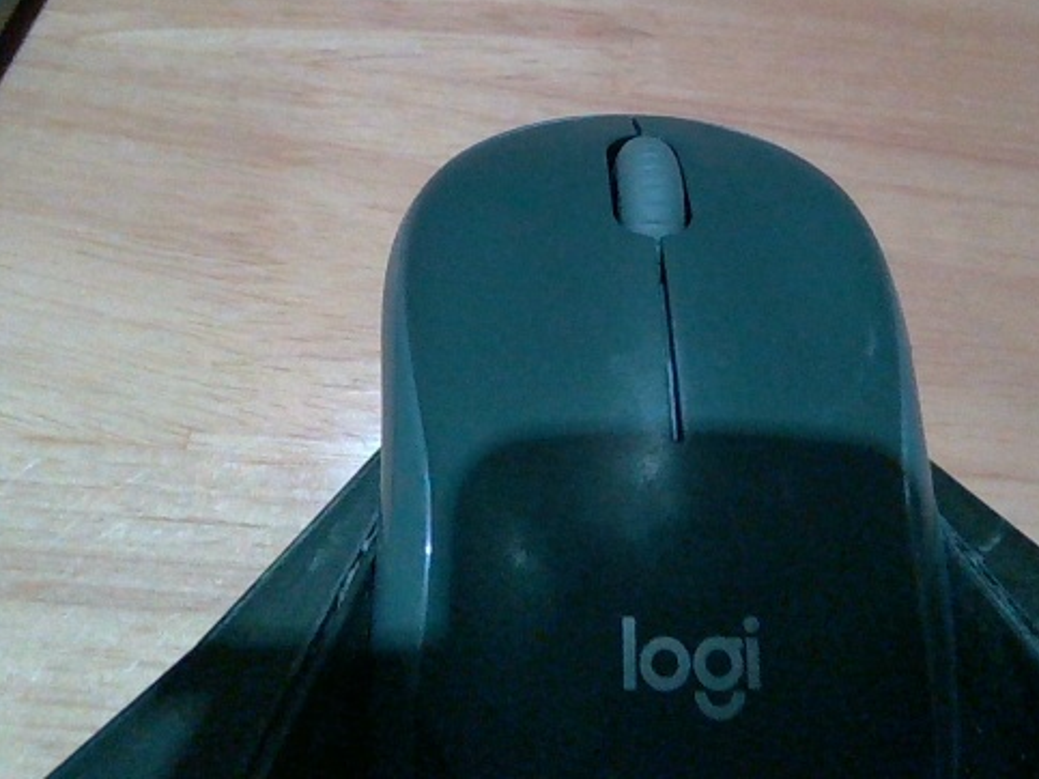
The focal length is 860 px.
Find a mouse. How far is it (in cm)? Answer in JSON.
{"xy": [663, 541], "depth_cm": 7.2}
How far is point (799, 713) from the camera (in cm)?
6.7
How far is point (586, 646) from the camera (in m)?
0.07
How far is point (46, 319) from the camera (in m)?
0.13
